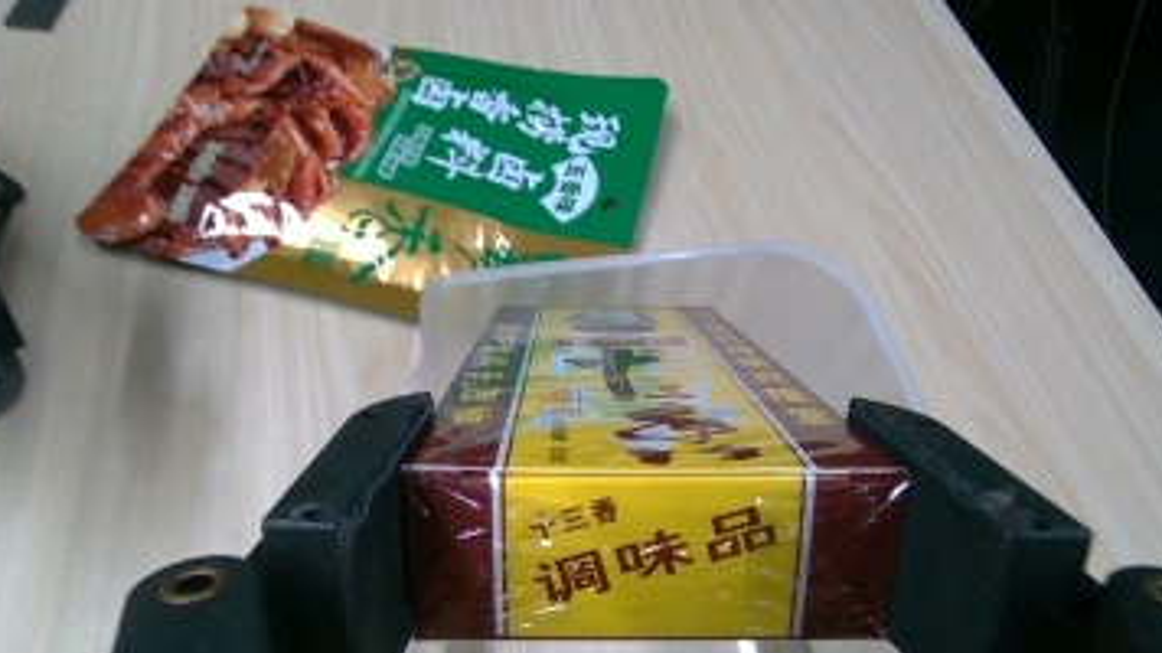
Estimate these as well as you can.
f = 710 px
<question>Can you see whether the green packet at pixel (x=354, y=171) or the box at pixel (x=651, y=497) is farther from the camera?
A. the box
B. the green packet</question>
<answer>B</answer>
<question>Report the point-to-point distance between the box at pixel (x=651, y=497) and the green packet at pixel (x=354, y=171).
A. 0.896 m
B. 0.157 m
C. 0.281 m
D. 0.502 m</question>
<answer>C</answer>
<question>The green packet at pixel (x=354, y=171): how long?
A. 0.226 m
B. 0.391 m</question>
<answer>A</answer>
